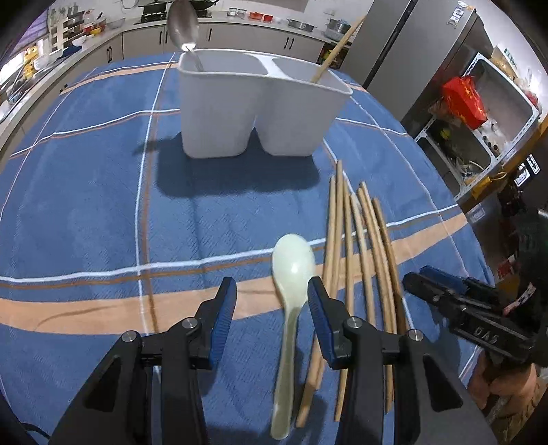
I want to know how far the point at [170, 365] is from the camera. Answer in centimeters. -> Around 5.3 cm.
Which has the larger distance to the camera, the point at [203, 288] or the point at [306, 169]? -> The point at [306, 169] sits farther back.
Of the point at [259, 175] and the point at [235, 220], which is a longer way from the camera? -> The farther one is the point at [259, 175].
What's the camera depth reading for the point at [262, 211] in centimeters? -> It's about 17.7 cm away.
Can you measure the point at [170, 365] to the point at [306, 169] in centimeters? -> About 20.9 cm apart.
